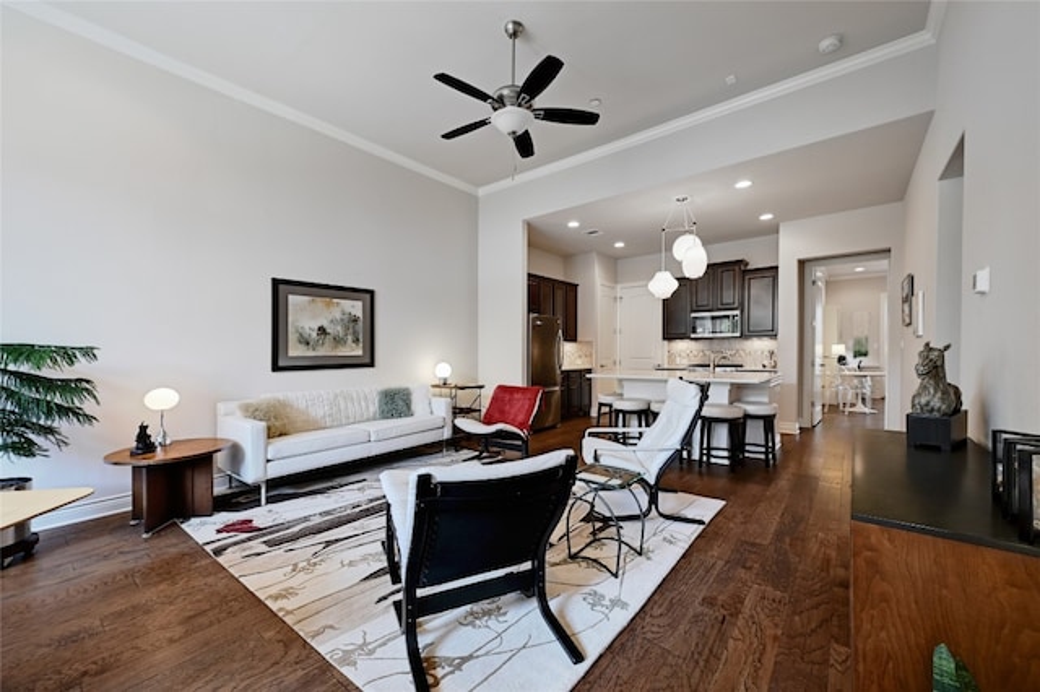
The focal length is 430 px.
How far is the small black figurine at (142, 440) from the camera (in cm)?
316.4
